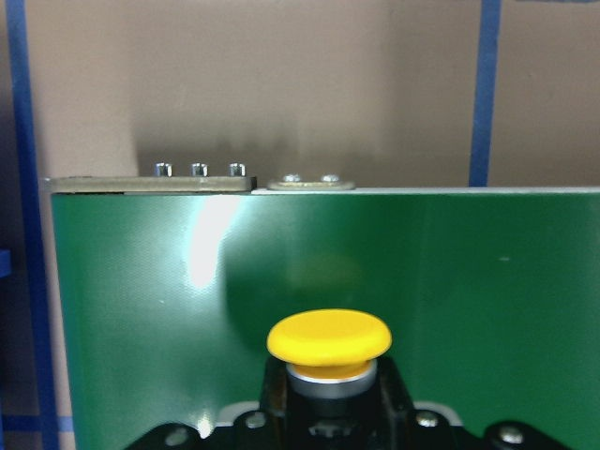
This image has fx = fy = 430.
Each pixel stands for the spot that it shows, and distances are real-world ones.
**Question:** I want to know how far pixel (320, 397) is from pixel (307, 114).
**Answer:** 14.7 centimeters

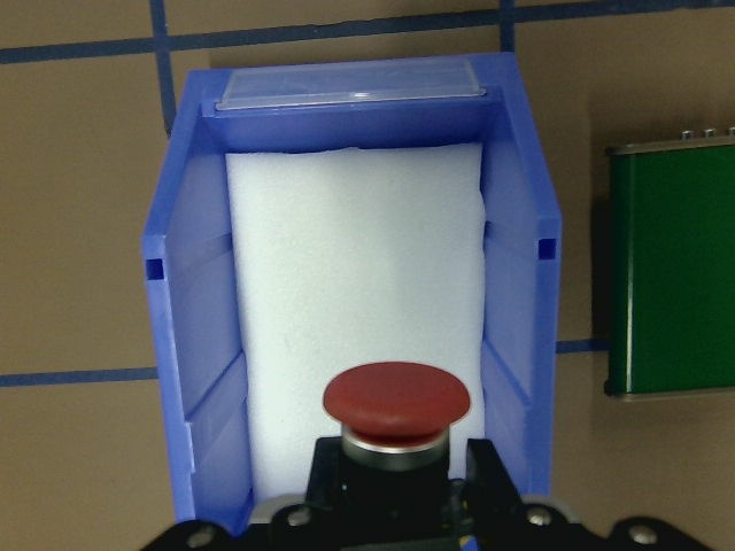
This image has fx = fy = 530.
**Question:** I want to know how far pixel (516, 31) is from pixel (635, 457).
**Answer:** 33.9 centimeters

